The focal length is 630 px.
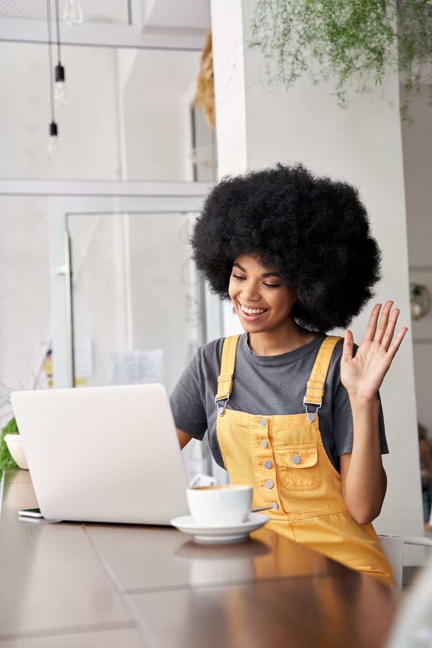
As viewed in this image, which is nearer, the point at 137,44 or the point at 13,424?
the point at 13,424

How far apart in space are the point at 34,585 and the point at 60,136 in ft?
12.1

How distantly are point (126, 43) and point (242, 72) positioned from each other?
1.98m

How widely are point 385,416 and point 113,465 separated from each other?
1.46m

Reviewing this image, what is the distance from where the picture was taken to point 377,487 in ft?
4.46

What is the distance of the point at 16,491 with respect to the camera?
5.19ft

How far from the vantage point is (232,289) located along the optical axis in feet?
5.19

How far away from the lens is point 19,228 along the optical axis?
14.3 feet

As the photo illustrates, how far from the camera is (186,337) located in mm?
3838

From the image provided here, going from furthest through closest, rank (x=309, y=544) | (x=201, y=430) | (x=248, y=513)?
(x=201, y=430)
(x=309, y=544)
(x=248, y=513)

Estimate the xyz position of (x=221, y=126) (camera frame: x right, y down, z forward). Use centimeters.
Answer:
(2, -75, 240)

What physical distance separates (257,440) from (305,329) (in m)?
0.34

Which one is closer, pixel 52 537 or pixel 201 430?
pixel 52 537

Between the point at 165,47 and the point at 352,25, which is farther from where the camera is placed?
the point at 165,47

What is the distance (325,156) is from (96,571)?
1802 millimetres

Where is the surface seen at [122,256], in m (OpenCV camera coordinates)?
(-0.56, -0.40, 3.77)

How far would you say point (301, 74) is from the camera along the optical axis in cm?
222

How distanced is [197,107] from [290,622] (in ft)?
11.1

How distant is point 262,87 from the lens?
2.19 m

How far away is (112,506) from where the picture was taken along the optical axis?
42.7 inches

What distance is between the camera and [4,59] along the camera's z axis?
3908 millimetres

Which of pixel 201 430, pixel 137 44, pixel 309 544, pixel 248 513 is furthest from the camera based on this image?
pixel 137 44

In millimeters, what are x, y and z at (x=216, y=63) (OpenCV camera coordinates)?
(1, -1002, 2428)
